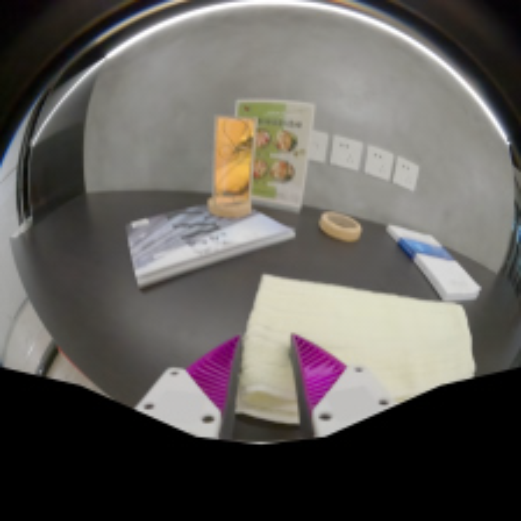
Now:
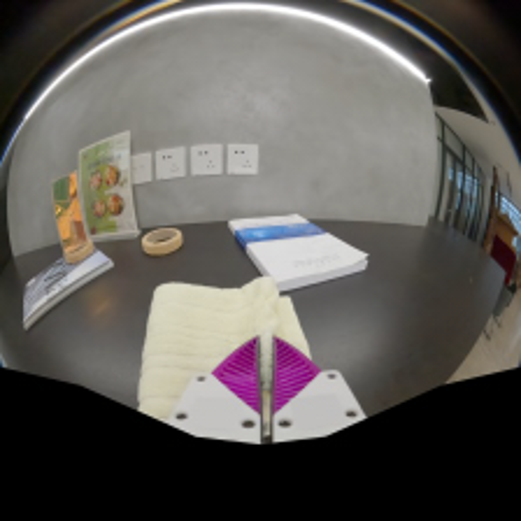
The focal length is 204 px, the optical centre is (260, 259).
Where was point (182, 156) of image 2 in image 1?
[359, 151]
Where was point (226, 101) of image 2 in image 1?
[399, 116]
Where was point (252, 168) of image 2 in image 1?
[411, 185]
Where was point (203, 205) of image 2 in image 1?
[365, 203]
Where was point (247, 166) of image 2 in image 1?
[408, 182]
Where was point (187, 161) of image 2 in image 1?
[362, 157]
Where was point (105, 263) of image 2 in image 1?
[286, 232]
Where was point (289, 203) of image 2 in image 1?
[427, 224]
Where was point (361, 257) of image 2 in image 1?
[476, 288]
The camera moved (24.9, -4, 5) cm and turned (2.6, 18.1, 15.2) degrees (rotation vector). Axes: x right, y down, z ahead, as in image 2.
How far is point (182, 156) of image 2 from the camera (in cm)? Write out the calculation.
Match in image 1: (359, 151)
Lens distortion: too large to triangulate
Estimated depth ≈ 48.2 cm
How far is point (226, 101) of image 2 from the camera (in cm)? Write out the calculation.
Match in image 1: (399, 116)
Lens distortion: too large to triangulate
Estimated depth ≈ 43.0 cm
